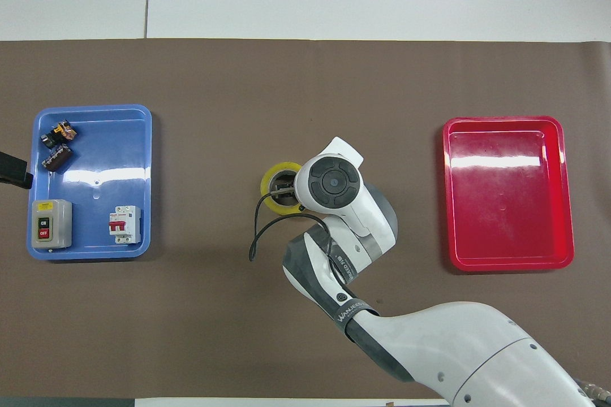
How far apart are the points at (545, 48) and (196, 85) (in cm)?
80.8
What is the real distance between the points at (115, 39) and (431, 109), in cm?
75.0
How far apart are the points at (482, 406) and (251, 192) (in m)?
0.612
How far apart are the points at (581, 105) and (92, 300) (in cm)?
116.8
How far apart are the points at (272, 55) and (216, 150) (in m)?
0.255
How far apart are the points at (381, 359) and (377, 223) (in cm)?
17.9
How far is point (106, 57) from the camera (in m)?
0.890
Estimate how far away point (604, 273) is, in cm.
84.2
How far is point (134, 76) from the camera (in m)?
0.886
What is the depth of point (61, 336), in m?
0.817
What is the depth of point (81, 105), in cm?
87.2
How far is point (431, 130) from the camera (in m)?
0.876
